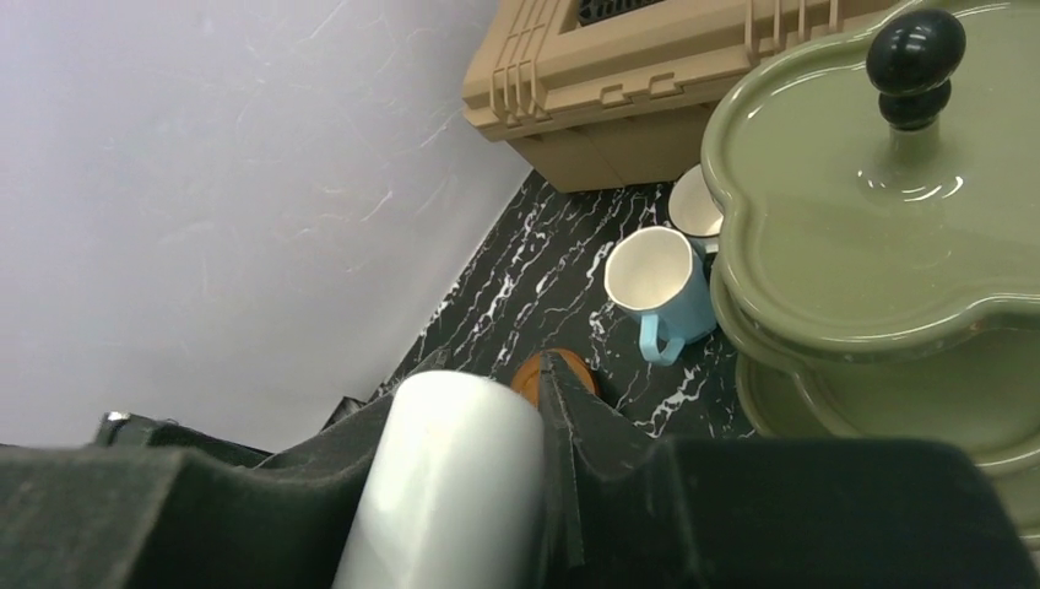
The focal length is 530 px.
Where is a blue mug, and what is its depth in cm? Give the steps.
Pixel: (655, 282)
Edge pixels: (633, 234), (693, 340)
Span in pixels = sqrt((693 - 633)^2 + (340 - 234)^2) = 122 px
Actual span: about 11.4 cm
Distance from the camera = focal length * actual span / span in pixels = 530 * 11.4 / 122 = 49.5 cm
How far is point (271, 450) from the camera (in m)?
0.759
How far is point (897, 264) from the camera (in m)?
0.226
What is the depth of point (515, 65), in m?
0.527
